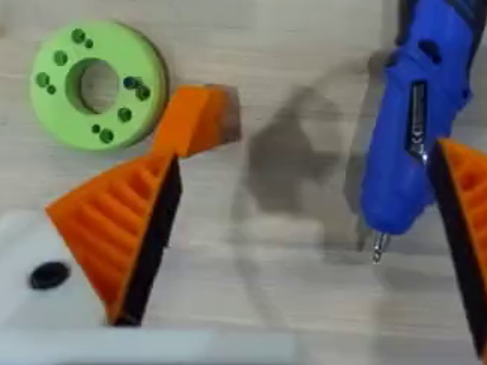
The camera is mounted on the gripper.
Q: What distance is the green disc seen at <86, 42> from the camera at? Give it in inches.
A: 14.4
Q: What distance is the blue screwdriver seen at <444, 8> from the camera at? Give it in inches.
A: 12.9
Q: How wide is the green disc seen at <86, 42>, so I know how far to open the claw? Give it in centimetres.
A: 9.1
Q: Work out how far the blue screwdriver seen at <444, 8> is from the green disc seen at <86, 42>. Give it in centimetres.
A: 23.1
